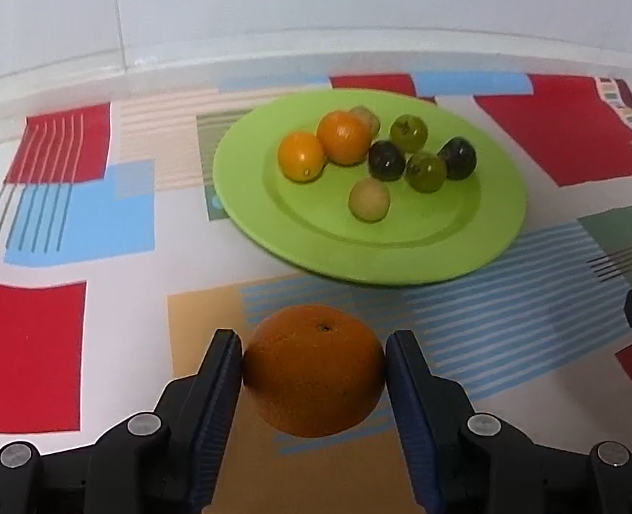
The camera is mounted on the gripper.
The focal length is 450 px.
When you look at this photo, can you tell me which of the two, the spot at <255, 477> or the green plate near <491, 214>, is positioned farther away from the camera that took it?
The green plate near <491, 214>.

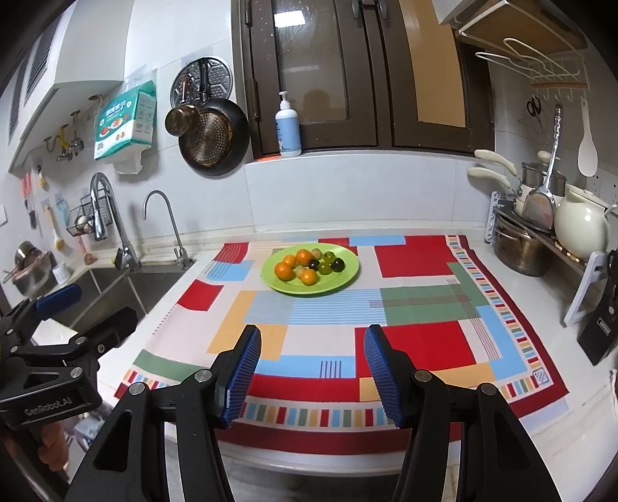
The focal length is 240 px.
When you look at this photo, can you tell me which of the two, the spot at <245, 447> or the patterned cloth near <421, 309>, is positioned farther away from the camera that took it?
The patterned cloth near <421, 309>.

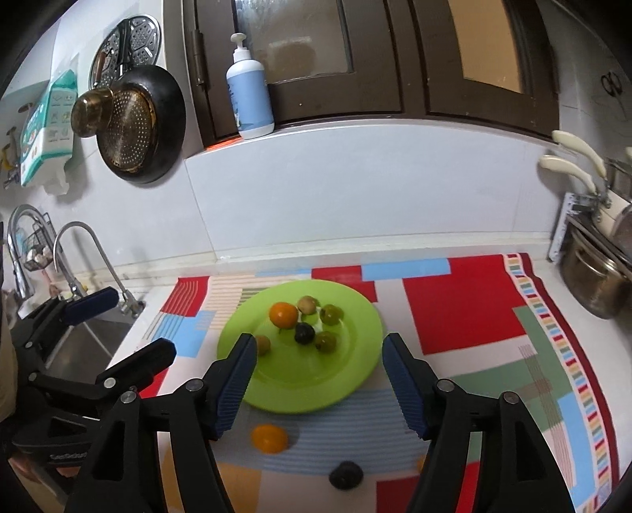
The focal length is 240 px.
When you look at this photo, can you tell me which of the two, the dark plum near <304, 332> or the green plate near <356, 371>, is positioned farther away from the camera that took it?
The dark plum.

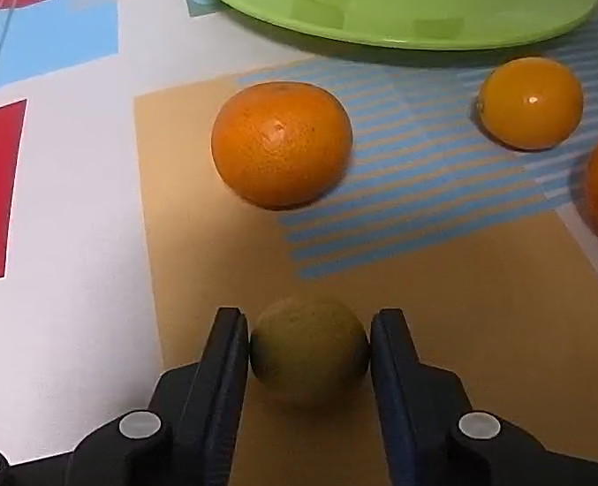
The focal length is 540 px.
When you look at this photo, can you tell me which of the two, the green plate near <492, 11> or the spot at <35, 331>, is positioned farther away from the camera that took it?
The green plate near <492, 11>.

